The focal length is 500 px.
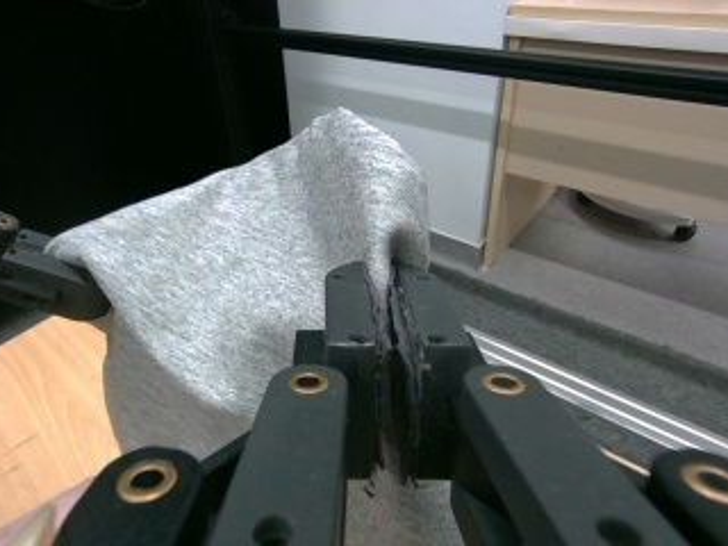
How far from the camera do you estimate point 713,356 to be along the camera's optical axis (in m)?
1.226

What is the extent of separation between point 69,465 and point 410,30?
4.055 ft

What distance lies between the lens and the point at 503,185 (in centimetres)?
140.9

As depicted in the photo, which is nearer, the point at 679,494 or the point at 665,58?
the point at 679,494

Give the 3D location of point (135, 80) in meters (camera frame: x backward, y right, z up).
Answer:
(-1.319, -0.629, 0.529)

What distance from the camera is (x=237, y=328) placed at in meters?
0.167

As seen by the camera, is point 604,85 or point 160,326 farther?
point 604,85

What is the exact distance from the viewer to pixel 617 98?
1.110 metres

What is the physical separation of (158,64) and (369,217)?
1459mm

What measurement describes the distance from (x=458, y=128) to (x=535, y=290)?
1.671 ft

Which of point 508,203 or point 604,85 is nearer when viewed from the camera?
point 604,85

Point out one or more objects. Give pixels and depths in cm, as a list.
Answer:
- grey cloth (253, 283): 17.0 cm

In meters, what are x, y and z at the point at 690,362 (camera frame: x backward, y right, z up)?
(-1.212, 0.773, -0.214)

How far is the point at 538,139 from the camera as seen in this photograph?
4.163ft

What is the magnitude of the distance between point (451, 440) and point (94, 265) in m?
0.156

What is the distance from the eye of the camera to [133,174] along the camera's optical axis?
1.441m

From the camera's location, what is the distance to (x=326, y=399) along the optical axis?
66 millimetres

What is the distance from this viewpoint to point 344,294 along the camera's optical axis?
0.095 metres
